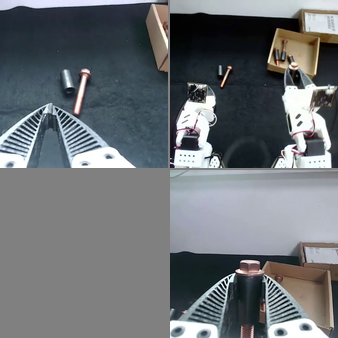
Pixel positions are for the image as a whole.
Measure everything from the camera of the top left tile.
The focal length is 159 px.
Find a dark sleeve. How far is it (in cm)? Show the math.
Position in the image: (67, 81)
Edges: (63, 69), (70, 93)
Apparent size = √((70 − 63)² + (93 − 69)²) = 25 px
Real size ≈ 3.9 cm
Depth = focal length × real size ÷ apparent size = 159 × 3.9 ÷ 25 = 24.8 cm
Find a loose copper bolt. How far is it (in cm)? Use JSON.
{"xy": [80, 91], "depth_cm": 23.4}
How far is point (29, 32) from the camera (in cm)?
32.8
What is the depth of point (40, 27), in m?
0.342
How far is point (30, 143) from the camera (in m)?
0.086
